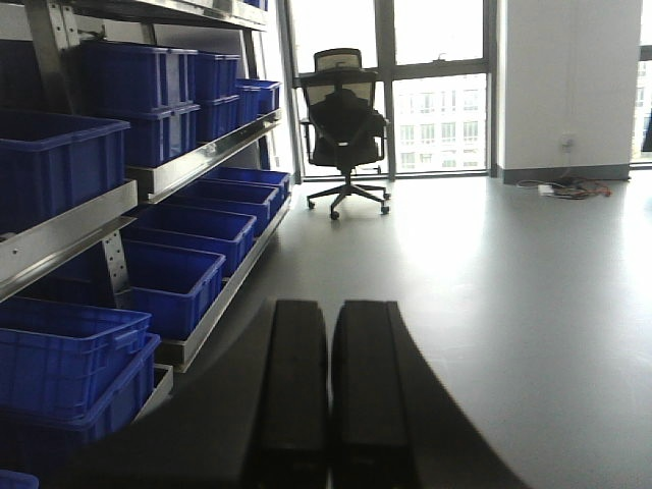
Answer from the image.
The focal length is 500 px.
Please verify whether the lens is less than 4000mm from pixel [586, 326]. yes
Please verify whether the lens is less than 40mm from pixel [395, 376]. no
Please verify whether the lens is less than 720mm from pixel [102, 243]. no
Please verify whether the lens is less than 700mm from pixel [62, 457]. no
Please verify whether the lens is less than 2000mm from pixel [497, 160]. no
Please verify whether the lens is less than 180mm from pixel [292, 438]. yes
